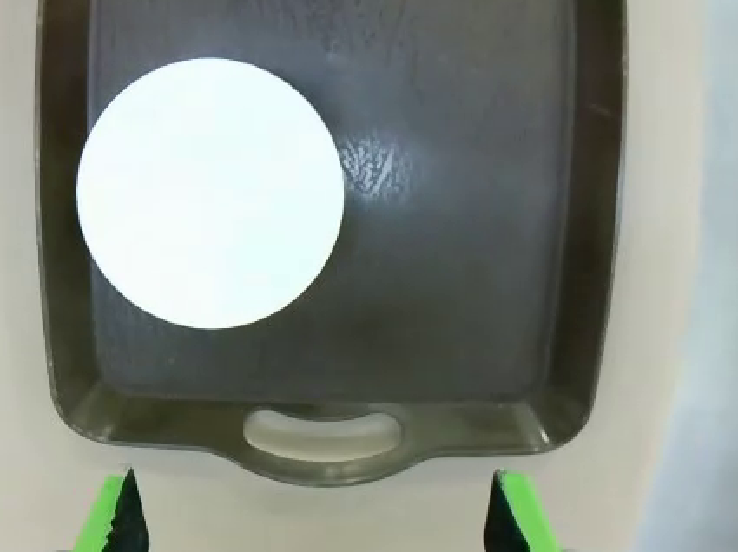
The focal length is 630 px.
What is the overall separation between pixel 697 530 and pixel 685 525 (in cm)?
5.6

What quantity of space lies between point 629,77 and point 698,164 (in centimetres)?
6.5

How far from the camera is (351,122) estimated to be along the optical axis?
30.2cm

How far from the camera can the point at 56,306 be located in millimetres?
287

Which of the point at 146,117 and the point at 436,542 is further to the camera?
the point at 436,542

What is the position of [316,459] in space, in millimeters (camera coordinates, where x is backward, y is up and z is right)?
(-318, -95, -26)

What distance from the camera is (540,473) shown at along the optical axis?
35.6 cm

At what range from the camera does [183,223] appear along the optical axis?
253 millimetres

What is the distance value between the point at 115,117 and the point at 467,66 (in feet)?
0.556

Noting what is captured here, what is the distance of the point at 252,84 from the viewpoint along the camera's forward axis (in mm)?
244

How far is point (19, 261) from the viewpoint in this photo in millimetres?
303

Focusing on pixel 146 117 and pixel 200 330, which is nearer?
pixel 146 117

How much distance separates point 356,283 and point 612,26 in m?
0.188

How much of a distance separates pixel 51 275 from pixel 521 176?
0.790ft

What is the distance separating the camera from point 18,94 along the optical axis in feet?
0.934

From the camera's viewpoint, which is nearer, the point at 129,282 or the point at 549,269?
the point at 129,282

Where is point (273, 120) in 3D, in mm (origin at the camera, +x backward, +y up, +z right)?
(-248, 63, -38)

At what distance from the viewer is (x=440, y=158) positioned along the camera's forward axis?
310mm

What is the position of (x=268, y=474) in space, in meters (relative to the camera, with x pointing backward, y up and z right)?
(-0.302, -0.100, -0.050)

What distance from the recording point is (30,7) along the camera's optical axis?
0.906 ft
